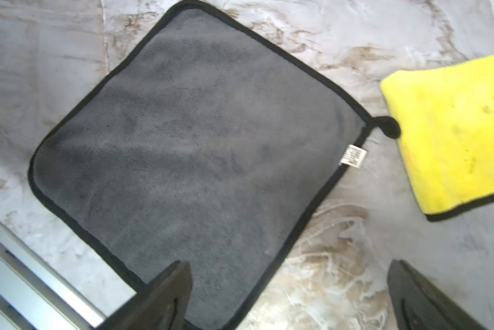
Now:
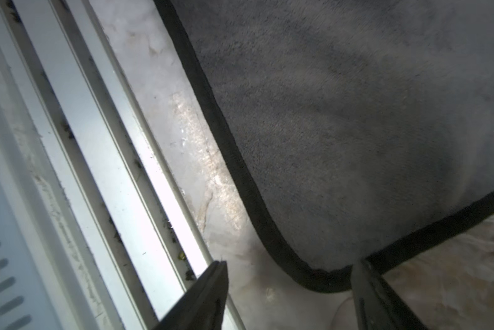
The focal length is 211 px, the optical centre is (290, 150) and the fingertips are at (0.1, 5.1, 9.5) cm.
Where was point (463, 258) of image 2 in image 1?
[292, 273]
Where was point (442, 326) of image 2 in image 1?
[296, 317]
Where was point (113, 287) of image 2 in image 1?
out of view
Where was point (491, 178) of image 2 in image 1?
[288, 224]
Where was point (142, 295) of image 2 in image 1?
out of view
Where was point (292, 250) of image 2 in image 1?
[198, 328]
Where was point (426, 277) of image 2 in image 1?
[277, 295]
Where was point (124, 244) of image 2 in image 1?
out of view
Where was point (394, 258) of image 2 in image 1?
[256, 295]
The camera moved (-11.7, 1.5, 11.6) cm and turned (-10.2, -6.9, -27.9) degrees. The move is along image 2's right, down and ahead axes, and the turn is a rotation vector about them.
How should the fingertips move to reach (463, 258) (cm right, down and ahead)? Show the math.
Match in image 1: (292, 273)
Lens distortion: small
Without the rotation = (292, 273) rotated by (10.2, 6.9, 27.9) degrees = (271, 221)
Parallax in x = 271 - 463 = -192 px
Pixels from centre = 271 - 290 = -19 px
Depth = (focal length * move right - pixels from centre * move ahead) / parallax = (211 * (-11.7) - (-19) * 11.6) / (-192) = (-2468.7 - (-220.4)) / (-192) = -2248.3 / (-192) = 11.7 cm
Right of the camera ~ 9.6 cm
Down from the camera ~ 5.6 cm
From the fingertips = (right, down, depth) - fingertips = (9.6, 5.6, 11.7) - (0.1, 5.1, 9.5) = (9.5, 0.5, 2.2) cm
Between the fingers? no
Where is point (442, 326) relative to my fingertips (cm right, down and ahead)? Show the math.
Match in image 1: (296, 317)
Lens distortion: small
Without the rotation = (296, 317) rotated by (10.2, 6.9, 27.9) degrees = (257, 254)
Parallax in x = 257 - 442 = -185 px
Pixels from centre = 257 - 290 = -33 px
Depth = (focal length * move right - pixels from centre * move ahead) / parallax = (211 * (-11.7) - (-33) * 11.6) / (-185) = (-2468.7 - (-382.8)) / (-185) = -2085.9 / (-185) = 11.3 cm
Right of the camera ~ 8.1 cm
Down from the camera ~ 8.8 cm
From the fingertips = (right, down, depth) - fingertips = (8.1, 8.8, 11.3) - (0.1, 5.1, 9.5) = (8.0, 3.7, 1.8) cm
Between the fingers? no
